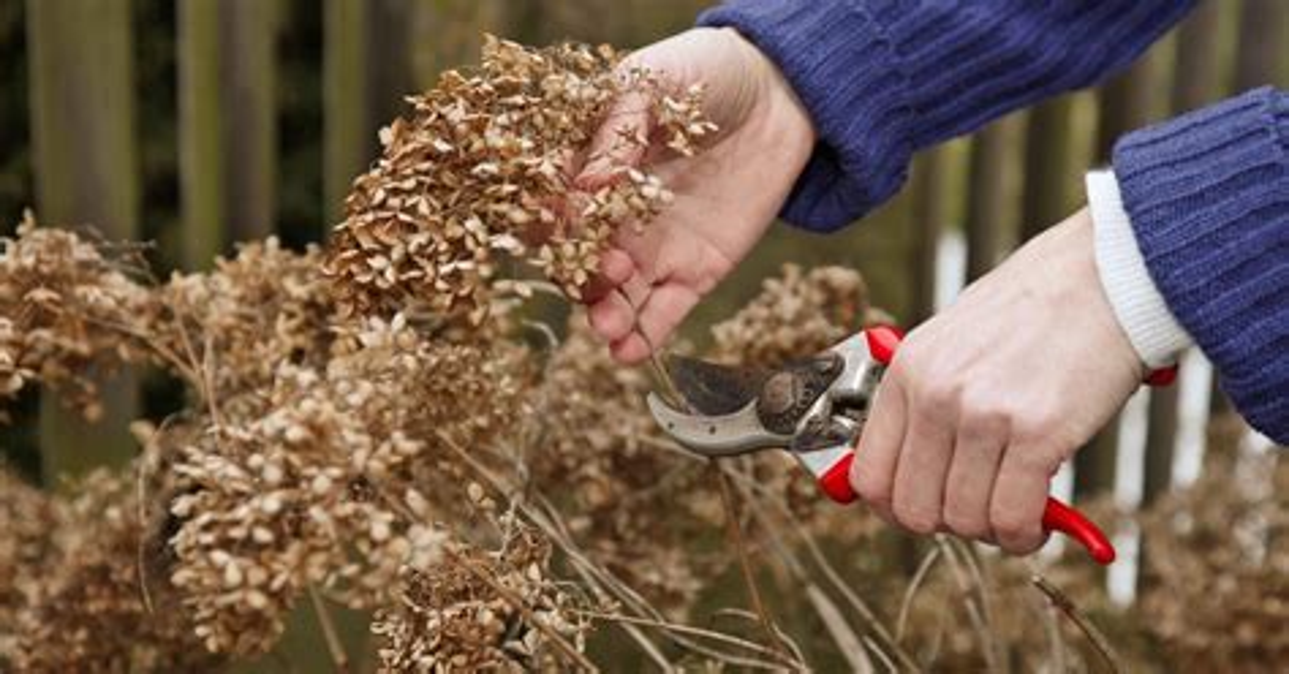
Input: Looking at this photo, what's the depth of the red shear handle seen at (1048, 515)?
Output: 122cm.
Input: Looking at this photo, what's the depth of the pruning shears seen at (817, 414)?
Output: 128cm.
Input: Looking at this photo, what's the depth of the ribbed cuff seen at (1129, 278)?
Output: 117cm.
Input: Looking at this photo, what's the depth of the dried hydrangea flower head seen at (499, 180)?
Output: 117cm.
Input: Looking at this photo, what's the depth of point (784, 93)?
Output: 146cm.
Input: Looking at this photo, what's the depth of point (1173, 319)?
Output: 117cm.
Input: closest to cam between point (931, 96) and point (974, 509)?
Output: Point (974, 509).
